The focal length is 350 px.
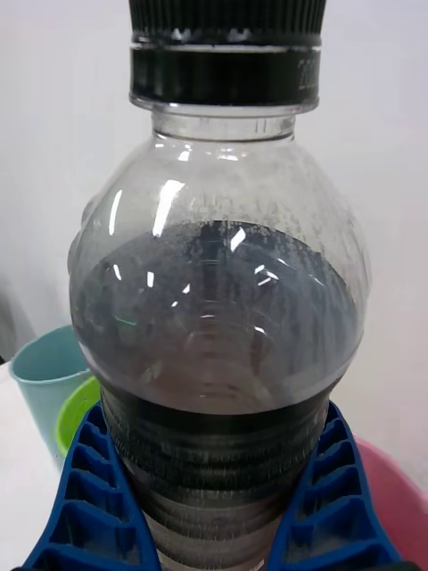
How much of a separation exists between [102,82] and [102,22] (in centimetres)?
7.5

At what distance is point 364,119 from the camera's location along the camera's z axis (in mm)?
298

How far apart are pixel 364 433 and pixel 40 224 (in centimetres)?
84.8

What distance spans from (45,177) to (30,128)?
0.10 meters

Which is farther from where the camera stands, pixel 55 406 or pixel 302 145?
pixel 55 406

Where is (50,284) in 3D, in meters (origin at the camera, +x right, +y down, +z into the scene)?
(-0.461, -0.012, 1.007)

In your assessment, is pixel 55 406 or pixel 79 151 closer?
pixel 55 406

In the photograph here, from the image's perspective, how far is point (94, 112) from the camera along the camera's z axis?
1.867 feet

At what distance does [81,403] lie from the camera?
37.7 centimetres

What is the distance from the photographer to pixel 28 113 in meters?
0.72

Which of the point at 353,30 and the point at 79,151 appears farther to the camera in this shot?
the point at 79,151

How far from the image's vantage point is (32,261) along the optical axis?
1032 millimetres

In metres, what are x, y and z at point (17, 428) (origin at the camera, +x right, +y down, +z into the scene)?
(-0.380, 0.277, 0.683)

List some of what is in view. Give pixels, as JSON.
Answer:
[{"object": "black cap", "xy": [226, 49]}]

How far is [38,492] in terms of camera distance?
1.757 feet

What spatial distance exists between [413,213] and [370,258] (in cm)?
5.6

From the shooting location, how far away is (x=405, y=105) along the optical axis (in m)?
0.28

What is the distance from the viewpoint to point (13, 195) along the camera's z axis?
935 millimetres
